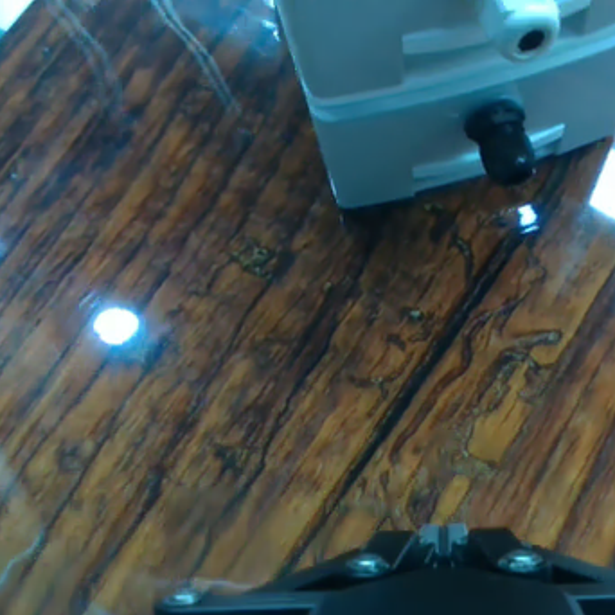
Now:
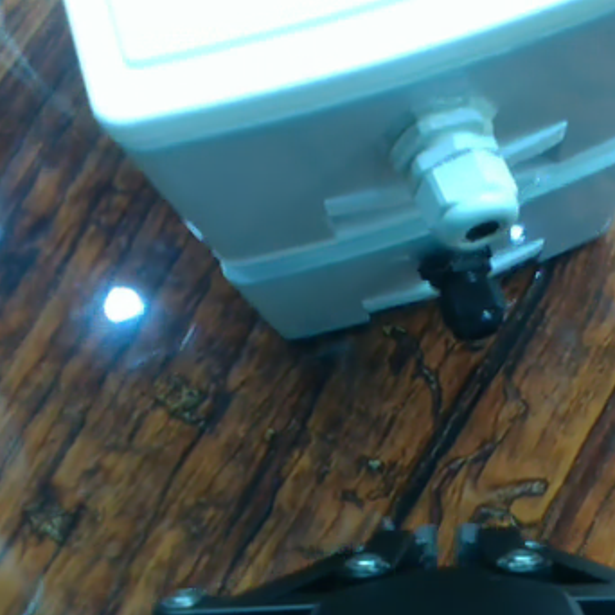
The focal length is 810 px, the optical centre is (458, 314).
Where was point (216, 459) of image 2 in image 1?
[282, 305]
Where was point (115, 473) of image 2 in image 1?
[196, 314]
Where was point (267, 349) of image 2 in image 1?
[325, 219]
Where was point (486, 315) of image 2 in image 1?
[520, 160]
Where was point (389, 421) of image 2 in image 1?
[428, 280]
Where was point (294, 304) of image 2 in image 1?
[359, 160]
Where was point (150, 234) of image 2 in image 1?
[229, 123]
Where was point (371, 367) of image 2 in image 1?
[414, 236]
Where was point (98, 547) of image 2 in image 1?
[179, 370]
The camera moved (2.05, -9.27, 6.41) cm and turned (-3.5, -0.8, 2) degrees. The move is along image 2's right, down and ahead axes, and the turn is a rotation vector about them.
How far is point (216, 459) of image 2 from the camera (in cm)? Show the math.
In image 1: (282, 305)
Lens distortion: small
Without the rotation = (282, 305) rotated by (3.5, 0.8, -2) degrees = (292, 261)
Shift in y = 261 - 459 = -198 px
Pixels from centre = 261 - 314 = -53 px
Depth = (focal length * move down - pixels from centre * move ahead) / shift = (810 * (-9.27) - (-53) * 6.41) / (-198) = (-7508.7 - (-339.73)) / (-198) = -7168.97 / (-198) = 36.2 cm
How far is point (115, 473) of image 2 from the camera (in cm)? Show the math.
In image 1: (196, 314)
Lens distortion: small
Without the rotation = (196, 314) rotated by (3.5, 0.8, -2) degrees = (207, 274)
Shift in y = 274 - 473 = -199 px
Pixels from centre = 274 - 314 = -40 px
Depth = (focal length * move down - pixels from centre * move ahead) / shift = (810 * (-9.27) - (-40) * 6.41) / (-199) = (-7508.7 - (-256.4)) / (-199) = -7252.3 / (-199) = 36.4 cm
